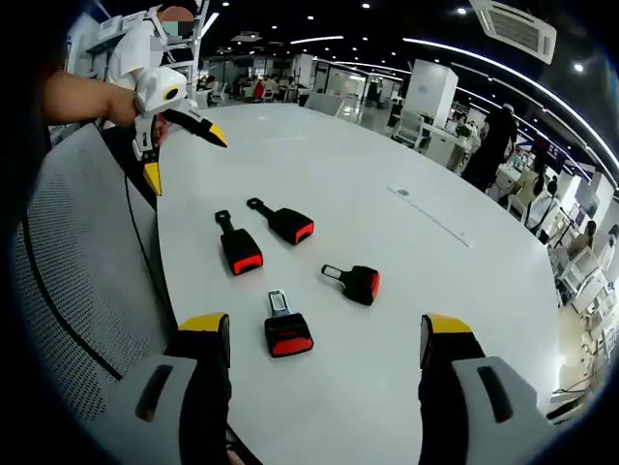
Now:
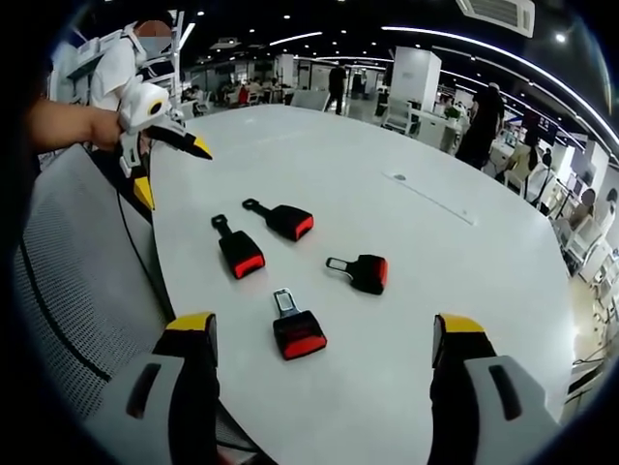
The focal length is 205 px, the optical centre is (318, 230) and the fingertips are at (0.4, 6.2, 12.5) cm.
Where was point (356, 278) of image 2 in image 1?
[348, 287]
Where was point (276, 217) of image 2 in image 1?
[278, 219]
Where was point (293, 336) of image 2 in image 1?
[283, 335]
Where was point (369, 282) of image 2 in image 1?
[361, 292]
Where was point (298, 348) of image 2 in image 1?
[286, 347]
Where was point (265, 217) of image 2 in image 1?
[268, 218]
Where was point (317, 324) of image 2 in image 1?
[306, 326]
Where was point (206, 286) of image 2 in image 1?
[205, 280]
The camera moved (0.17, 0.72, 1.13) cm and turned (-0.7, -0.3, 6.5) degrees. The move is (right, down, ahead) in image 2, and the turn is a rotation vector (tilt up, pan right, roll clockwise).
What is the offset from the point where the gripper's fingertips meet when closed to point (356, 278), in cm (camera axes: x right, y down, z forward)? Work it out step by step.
In image 1: (348, 287)
Lens distortion: small
With the camera's turn undone = (348, 287) rotated by (0.7, 0.3, -6.5) degrees = (355, 281)
Disparity in y = 281 − 278 = 3 px, too small to triangulate
Estimated depth ≈ 27.6 cm
Right of the camera ≈ 5.3 cm
Down from the camera ≈ 6.7 cm
Offset = (right, down, depth) − fingertips = (5.3, 6.7, 27.6) − (0.4, 6.2, 12.5) = (4.9, 0.5, 15.1) cm
If I closed now, would that point be between the fingertips? no
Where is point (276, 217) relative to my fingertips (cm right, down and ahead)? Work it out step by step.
In image 1: (278, 219)
Lens distortion: small
With the camera's turn undone = (278, 219) rotated by (0.7, 0.3, -6.5) degrees = (278, 221)
Disparity in y = 221 − 217 = 4 px, too small to triangulate
Estimated depth ≈ 34.2 cm
Right of the camera = (x − centre x) × depth ÷ focal length = (276 − 318) × 34.2 ÷ 205 = -7.0 cm
Down from the camera = (y − centre y) × depth ÷ focal length = (217 − 230) × 34.2 ÷ 205 = -2.2 cm
Offset = (right, down, depth) − fingertips = (-7.0, -2.2, 34.2) − (0.4, 6.2, 12.5) = (-7.4, -8.4, 21.7) cm
If I closed now, would that point be between the fingertips? no
